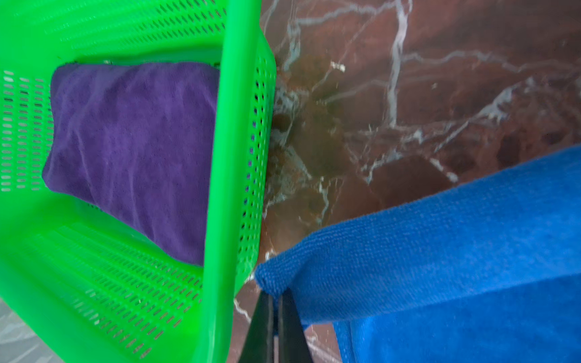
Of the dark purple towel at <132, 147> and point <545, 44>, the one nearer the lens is point <545, 44>.
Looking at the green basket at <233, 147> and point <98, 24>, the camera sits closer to the green basket at <233, 147>.
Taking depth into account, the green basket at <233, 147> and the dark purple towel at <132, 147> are 16.6 cm apart.
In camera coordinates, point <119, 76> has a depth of 20.5 cm.
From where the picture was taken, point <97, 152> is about 21.8 cm away.
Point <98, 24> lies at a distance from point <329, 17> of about 21.9 cm.
